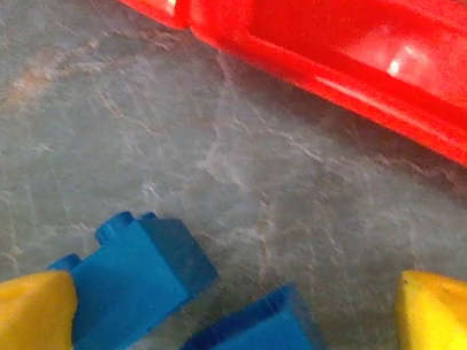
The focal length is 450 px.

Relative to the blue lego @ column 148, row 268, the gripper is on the right.
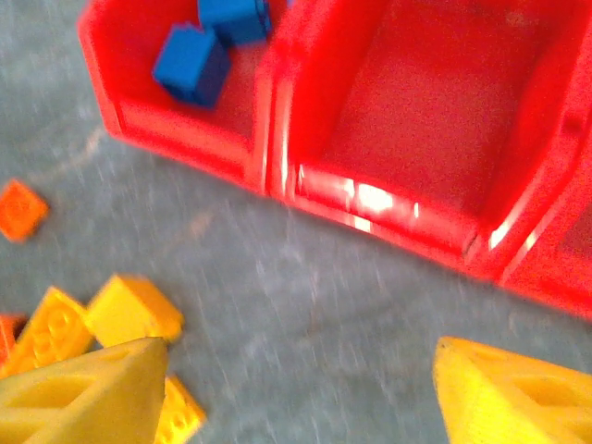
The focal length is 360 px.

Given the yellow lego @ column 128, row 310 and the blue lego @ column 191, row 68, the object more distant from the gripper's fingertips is the blue lego.
